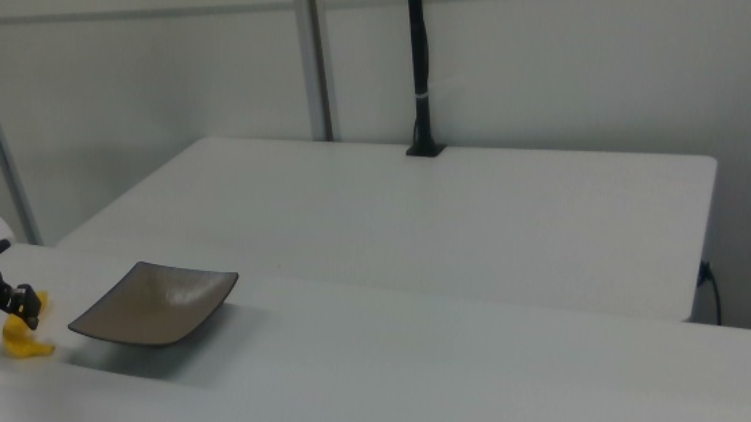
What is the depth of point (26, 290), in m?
1.300
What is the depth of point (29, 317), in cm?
135.7
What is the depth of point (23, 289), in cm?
129.7
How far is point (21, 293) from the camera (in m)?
1.292
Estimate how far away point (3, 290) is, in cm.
128.9
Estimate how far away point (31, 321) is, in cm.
136.9
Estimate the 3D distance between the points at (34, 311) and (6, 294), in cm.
5.3
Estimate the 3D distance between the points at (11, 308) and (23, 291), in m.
0.046
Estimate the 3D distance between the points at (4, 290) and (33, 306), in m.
0.051
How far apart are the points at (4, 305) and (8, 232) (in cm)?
13.9
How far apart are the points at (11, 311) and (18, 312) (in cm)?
1.4
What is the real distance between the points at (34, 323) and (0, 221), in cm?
20.0
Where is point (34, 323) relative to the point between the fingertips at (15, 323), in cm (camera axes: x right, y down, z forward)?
4.0, 0.0, -2.2
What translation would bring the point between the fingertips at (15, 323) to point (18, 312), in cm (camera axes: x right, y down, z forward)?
2.6, -1.8, -6.0
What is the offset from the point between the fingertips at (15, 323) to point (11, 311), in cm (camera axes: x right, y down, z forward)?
1.9, -2.0, -7.1
